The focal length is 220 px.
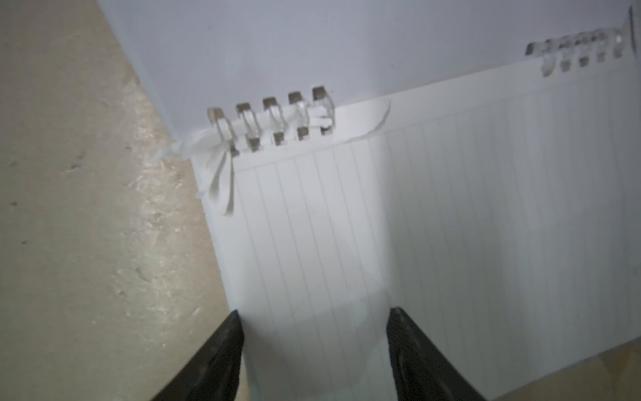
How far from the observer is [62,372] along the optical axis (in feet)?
0.301

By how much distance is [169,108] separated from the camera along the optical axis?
92 millimetres

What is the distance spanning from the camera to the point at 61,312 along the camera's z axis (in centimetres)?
9.1

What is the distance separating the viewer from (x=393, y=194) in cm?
10.0

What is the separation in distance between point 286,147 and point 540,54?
0.123 metres

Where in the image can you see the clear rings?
[270,120]

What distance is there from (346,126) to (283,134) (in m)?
0.026

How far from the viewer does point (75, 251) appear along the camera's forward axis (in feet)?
0.299

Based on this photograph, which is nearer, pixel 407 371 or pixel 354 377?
pixel 407 371

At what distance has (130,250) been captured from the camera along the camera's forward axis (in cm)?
9.4

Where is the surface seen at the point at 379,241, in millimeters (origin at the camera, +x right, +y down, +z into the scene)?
(28, 18, 102)

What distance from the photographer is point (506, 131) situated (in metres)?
0.104

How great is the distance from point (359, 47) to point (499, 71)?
0.214 ft

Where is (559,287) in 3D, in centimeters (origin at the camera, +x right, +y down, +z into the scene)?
(12.7, 4.3, 11.8)

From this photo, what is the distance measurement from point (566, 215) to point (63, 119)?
230 millimetres

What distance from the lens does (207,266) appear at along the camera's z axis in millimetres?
98
